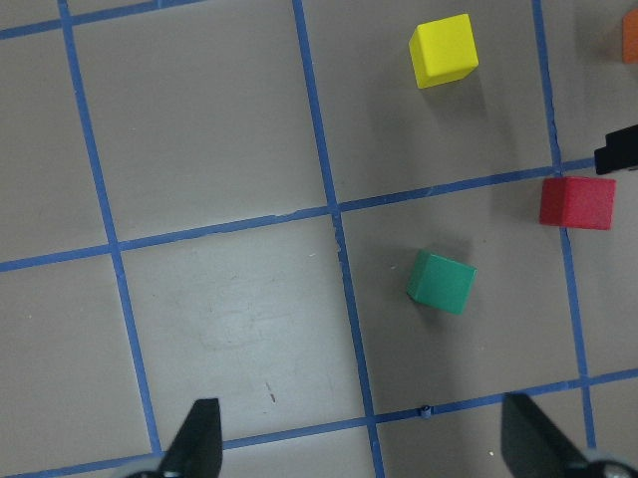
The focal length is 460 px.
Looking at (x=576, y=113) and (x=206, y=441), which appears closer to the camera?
(x=206, y=441)

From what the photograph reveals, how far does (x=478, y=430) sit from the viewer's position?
0.513m

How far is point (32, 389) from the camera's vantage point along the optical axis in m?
0.505

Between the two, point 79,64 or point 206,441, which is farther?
point 79,64

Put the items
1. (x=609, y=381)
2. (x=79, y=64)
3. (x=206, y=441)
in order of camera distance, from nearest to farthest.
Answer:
1. (x=206, y=441)
2. (x=79, y=64)
3. (x=609, y=381)

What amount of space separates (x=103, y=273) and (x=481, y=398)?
17.09 inches

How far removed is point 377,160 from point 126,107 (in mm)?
268

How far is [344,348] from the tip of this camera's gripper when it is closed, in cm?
34.9

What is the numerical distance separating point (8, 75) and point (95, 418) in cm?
37.7

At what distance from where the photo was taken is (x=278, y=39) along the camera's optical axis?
0.476 meters

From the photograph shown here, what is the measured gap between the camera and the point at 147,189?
0.488 meters

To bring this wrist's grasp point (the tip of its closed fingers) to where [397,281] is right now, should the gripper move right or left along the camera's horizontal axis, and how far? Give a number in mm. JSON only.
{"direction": "right", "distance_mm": 69}

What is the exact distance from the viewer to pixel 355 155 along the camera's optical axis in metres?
0.487

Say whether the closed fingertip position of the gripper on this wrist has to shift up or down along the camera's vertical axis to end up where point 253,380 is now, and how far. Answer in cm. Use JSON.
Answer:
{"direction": "down", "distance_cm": 9.6}

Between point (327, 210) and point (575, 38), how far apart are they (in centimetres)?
31.4

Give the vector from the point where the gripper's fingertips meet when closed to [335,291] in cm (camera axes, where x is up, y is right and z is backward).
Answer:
(0.3, 0.2, -33.8)

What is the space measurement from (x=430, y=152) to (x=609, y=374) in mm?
317

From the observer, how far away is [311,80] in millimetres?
480

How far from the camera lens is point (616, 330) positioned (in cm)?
50.5

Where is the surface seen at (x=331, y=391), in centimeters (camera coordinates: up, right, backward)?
(-16.6, 1.1, -50.8)

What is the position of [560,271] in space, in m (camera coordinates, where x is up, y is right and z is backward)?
(-0.033, 0.258, -0.499)

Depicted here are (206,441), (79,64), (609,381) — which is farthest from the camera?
(609,381)

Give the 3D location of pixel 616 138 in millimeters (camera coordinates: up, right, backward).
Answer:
(71, 206, -323)

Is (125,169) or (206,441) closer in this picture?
(206,441)

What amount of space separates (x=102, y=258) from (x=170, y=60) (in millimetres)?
221

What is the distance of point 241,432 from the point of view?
0.511 metres

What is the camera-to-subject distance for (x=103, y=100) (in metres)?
0.480
